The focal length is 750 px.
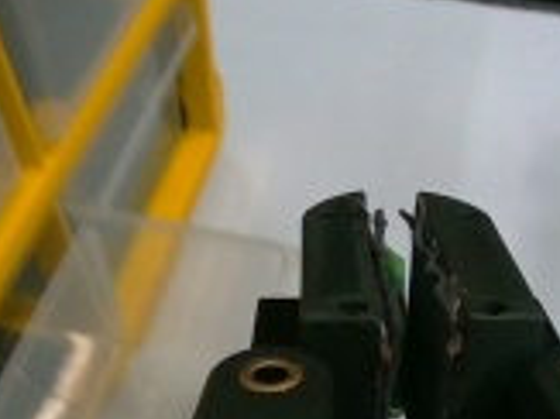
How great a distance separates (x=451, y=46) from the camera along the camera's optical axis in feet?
1.51

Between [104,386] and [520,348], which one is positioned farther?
[104,386]

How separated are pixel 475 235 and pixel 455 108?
0.34 metres

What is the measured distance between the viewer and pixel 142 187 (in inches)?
12.92

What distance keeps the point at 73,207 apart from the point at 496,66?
0.29m

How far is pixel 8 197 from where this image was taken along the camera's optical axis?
22.4 cm

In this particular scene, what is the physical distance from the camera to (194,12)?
0.32 metres

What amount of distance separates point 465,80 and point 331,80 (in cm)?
7.9

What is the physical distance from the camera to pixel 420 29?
1.541ft

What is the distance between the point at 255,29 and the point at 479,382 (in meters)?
0.41

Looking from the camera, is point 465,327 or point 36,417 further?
point 36,417

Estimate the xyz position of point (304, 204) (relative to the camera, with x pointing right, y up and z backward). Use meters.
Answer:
(0.013, 0.002, -0.380)

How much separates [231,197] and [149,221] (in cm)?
14.4

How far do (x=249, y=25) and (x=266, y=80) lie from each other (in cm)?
5.3

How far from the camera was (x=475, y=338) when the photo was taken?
0.07 m

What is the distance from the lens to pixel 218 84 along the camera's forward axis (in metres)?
0.37

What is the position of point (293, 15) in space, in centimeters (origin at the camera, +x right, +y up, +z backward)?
(0.9, 12.3, -47.8)

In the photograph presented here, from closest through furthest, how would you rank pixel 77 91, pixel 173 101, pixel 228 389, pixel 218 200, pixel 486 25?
pixel 228 389 < pixel 77 91 < pixel 173 101 < pixel 218 200 < pixel 486 25

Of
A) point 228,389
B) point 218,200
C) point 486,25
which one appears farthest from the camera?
point 486,25

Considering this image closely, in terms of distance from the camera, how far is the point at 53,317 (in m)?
0.23

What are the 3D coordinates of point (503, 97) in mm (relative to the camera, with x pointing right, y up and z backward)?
(130, 65, -430)

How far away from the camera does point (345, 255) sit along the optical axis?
0.09 m

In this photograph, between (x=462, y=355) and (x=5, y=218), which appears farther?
(x=5, y=218)
